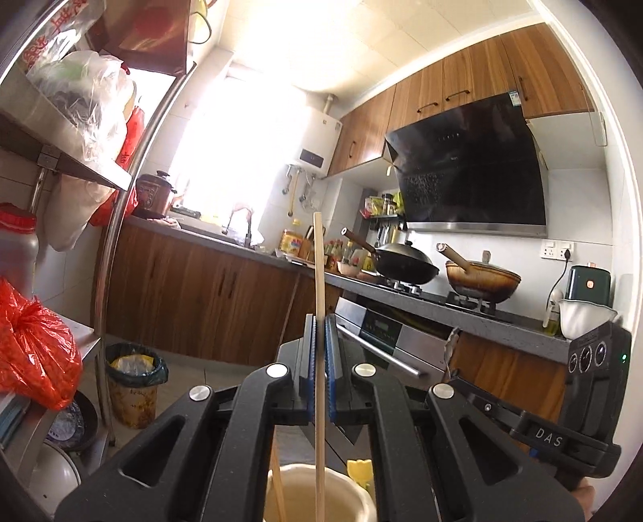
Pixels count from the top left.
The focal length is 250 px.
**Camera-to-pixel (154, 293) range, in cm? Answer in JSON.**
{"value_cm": 113}

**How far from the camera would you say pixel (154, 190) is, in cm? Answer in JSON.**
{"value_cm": 115}

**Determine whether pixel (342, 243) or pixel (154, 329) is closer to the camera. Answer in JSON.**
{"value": "pixel (154, 329)"}

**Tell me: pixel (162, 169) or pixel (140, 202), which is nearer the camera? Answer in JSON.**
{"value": "pixel (140, 202)"}

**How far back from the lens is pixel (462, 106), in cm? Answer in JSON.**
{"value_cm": 83}

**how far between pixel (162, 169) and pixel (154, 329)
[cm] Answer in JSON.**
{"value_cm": 109}

